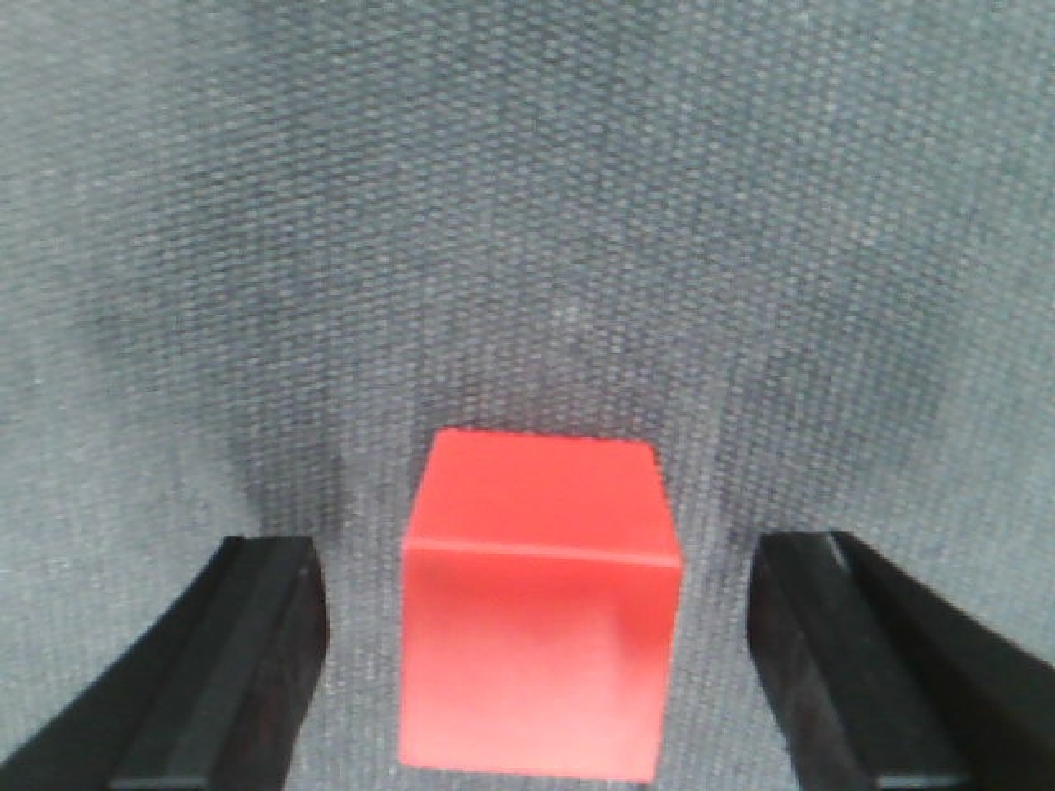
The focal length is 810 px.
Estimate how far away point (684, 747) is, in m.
0.142
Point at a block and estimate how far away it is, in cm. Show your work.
Position in the image: (543, 602)
Endpoints: (401, 596), (676, 614)
Span in pixels = √((676 − 401)² + (614 − 596)²) = 276 px
Real span ≈ 3.2 cm
Depth = focal length × real span ÷ span in pixels = 810 × 3.2 ÷ 276 = 9.4 cm
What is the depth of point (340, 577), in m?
0.133
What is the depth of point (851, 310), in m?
0.116
